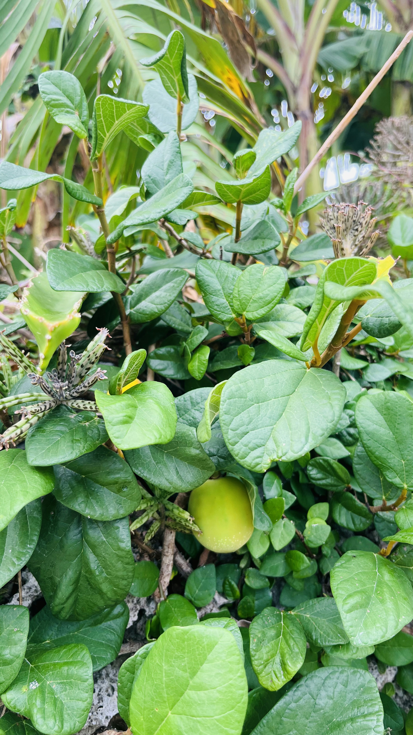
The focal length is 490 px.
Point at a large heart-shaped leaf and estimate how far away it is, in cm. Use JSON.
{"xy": [81, 561], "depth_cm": 34.8}
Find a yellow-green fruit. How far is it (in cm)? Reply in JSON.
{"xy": [222, 514], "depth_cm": 40.0}
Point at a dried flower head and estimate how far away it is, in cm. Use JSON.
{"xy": [350, 228], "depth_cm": 43.7}
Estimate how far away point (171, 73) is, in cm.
43.1
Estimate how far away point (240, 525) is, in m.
0.402
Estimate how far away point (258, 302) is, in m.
0.375
